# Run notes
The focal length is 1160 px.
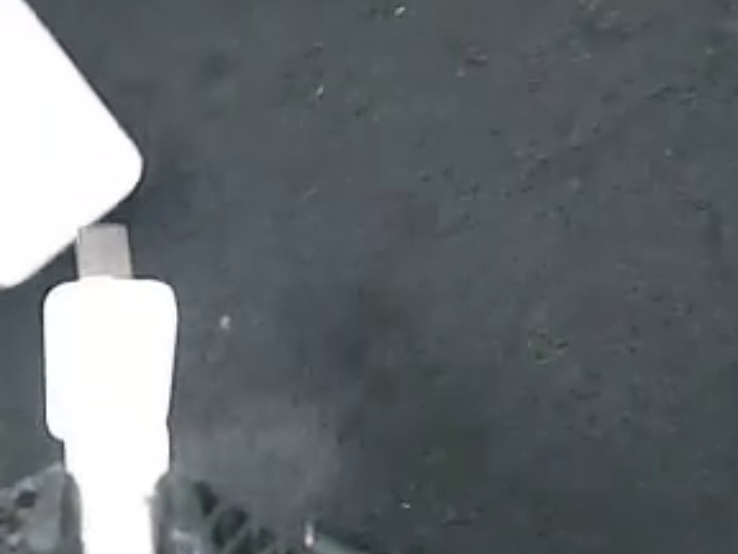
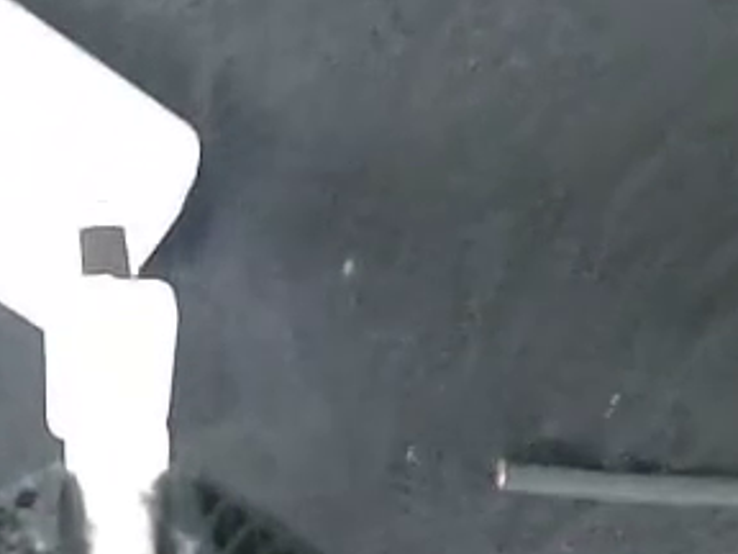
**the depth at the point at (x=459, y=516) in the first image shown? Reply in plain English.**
Somewhere near 8.7 inches.

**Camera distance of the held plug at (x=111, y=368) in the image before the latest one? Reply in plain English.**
5.2 inches or so.

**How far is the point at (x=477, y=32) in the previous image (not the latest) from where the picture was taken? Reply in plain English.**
I'd say 8.2 inches.

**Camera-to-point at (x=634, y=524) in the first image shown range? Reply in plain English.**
I'd say 9.1 inches.

